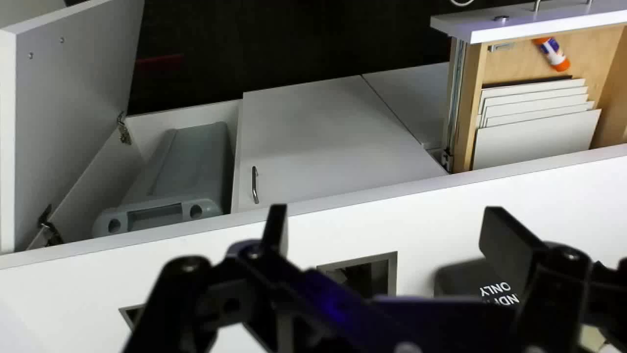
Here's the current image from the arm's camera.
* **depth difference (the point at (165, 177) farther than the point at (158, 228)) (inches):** 12.7
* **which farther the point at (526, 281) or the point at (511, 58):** point at (511, 58)
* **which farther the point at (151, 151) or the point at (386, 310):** point at (151, 151)
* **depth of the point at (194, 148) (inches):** 43.4
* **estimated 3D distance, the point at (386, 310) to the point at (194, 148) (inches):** 43.0
